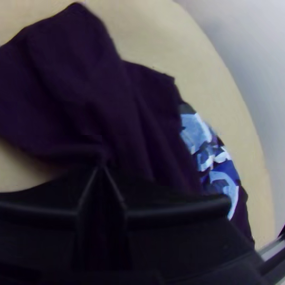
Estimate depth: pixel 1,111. That's 113 millimetres.
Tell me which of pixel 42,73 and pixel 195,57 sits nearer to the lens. Pixel 42,73 is in front.
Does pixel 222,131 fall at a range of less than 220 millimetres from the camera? nope
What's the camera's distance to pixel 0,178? 111 millimetres from the camera.
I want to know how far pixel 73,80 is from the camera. Its depth is about 133 millimetres.
